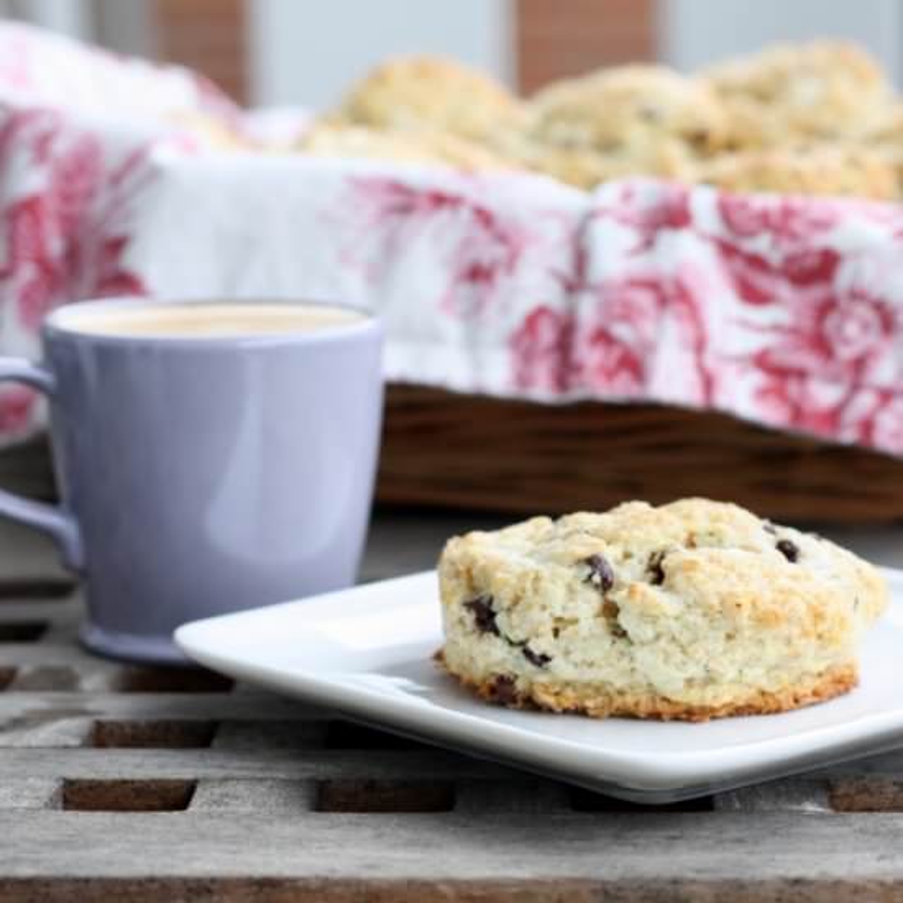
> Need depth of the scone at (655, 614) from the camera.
Close to 51.8 centimeters.
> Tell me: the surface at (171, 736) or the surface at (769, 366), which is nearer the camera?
The surface at (171, 736) is nearer.
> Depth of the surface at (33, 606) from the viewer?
Roughly 67.7 centimeters from the viewpoint.
